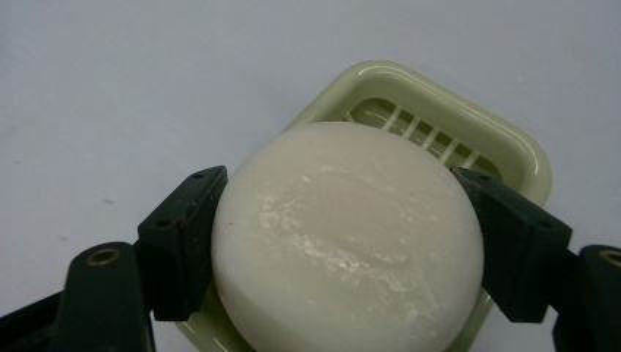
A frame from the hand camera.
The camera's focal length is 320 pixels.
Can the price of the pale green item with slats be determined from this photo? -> No, the photo does not show what the pale green item cost.
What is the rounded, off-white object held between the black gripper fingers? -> It appears to be a bar of soap.
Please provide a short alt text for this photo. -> A black gripper holds a rounded white bar of soap over a pale green slatted dish on a light surface.
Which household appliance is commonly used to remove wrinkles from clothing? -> An iron.
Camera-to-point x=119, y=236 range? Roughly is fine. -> 135 millimeters.
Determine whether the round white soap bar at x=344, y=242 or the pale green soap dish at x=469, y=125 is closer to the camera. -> The round white soap bar.
